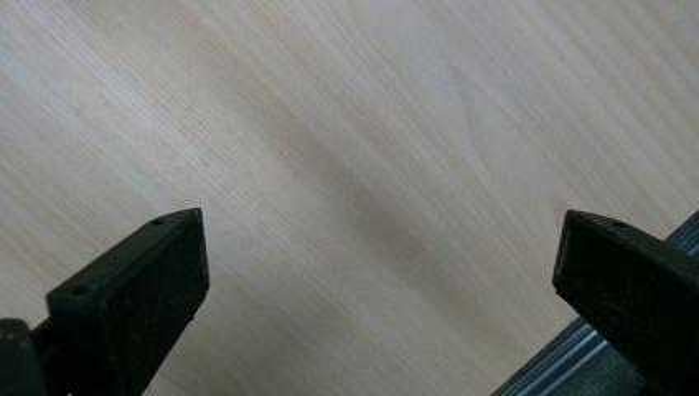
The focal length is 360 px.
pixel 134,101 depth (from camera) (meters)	0.169
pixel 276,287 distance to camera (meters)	0.186
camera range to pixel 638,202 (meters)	0.186
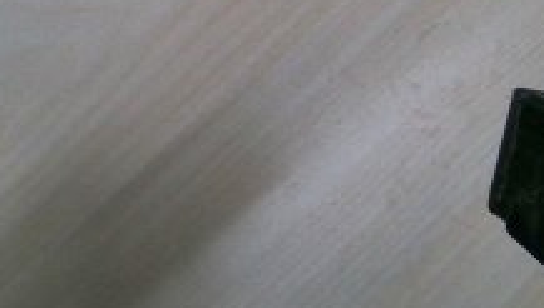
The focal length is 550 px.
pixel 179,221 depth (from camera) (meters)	0.134
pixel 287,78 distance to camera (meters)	0.143
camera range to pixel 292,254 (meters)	0.144
